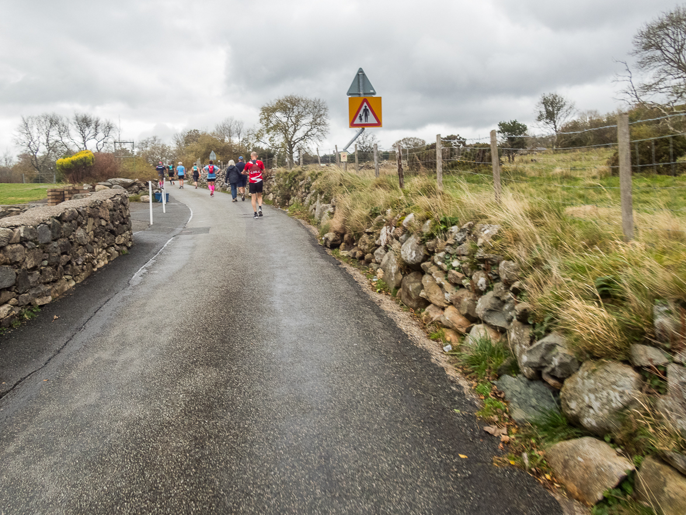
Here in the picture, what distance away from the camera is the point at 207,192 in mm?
33574

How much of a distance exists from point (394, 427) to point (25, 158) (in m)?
75.9

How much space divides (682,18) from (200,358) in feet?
81.0

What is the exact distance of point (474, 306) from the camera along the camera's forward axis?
555cm

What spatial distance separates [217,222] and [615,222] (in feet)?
45.1

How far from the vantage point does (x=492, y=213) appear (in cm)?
607

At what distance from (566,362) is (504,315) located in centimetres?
122

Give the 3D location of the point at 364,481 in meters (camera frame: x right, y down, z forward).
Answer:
(0.16, 1.69, 3.41)

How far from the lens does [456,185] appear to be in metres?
8.75

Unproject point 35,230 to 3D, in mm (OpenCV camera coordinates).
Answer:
(-4971, -436, 7276)

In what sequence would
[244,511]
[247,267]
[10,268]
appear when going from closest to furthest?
[244,511] → [10,268] → [247,267]

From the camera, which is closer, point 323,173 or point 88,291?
point 88,291

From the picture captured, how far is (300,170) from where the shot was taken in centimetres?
2195

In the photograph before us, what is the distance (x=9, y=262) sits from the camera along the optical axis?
21.7 feet

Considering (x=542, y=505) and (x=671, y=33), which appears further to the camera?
(x=671, y=33)

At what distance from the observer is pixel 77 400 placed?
15.1 ft

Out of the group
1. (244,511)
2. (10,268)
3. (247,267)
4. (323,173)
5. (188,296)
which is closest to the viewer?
(244,511)

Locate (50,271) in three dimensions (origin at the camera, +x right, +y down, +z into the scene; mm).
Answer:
(-4936, 235, 7600)

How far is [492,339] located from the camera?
5.01 metres

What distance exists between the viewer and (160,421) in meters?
4.18

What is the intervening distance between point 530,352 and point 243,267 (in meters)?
6.74

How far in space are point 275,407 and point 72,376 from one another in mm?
2518

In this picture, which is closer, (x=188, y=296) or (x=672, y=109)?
(x=188, y=296)
